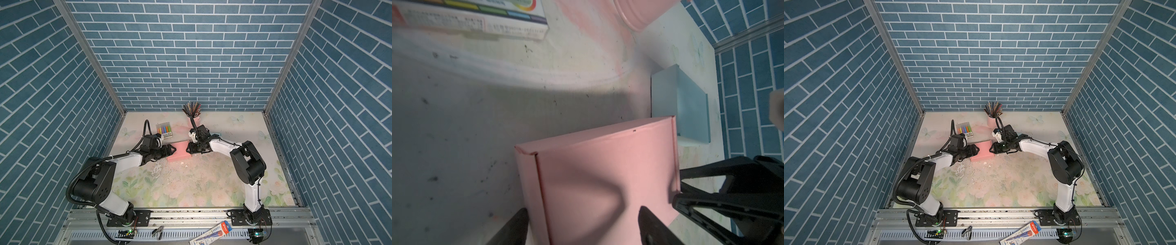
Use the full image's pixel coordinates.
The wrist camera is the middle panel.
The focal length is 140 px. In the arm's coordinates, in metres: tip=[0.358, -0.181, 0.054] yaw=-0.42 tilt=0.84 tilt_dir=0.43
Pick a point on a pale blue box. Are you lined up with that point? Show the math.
Pale blue box: at (680, 106)
Spot straight below the gripper: (581, 213)
Offset right in the picture ≈ 0.185 m
Offset up in the picture ≈ 0.103 m
Picture right, in the arm's axes = (cos(yaw), sin(yaw)) = (cos(-0.42), sin(-0.42)) = (0.913, -0.408)
Picture up, in the arm's axes = (-sin(yaw), cos(yaw)) = (0.408, 0.913)
Move = offset right × picture right + offset up × picture up = 0.185 × (0.913, -0.408) + 0.103 × (0.408, 0.913) = (0.211, 0.019) m
New position = tip + move = (0.358, -0.181) + (0.211, 0.019) = (0.569, -0.162) m
Distance to move = √(0.211² + 0.019²) = 0.212 m
Lined up (within 0.02 m)? 0.212 ≥ 0.02, so no
